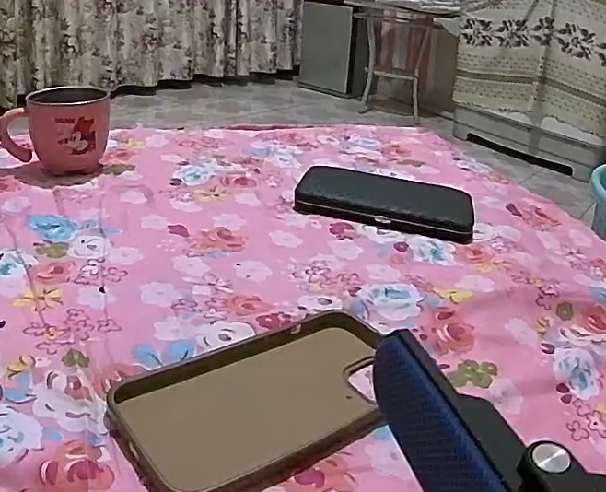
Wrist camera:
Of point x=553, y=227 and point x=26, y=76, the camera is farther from point x=26, y=76.
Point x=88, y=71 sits 246.7 cm from the camera.
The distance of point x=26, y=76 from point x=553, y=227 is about 237.5 cm.
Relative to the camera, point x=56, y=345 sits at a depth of 27.1 cm.
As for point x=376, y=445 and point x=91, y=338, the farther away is point x=91, y=338.
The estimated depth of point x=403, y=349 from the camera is 10.5 cm.
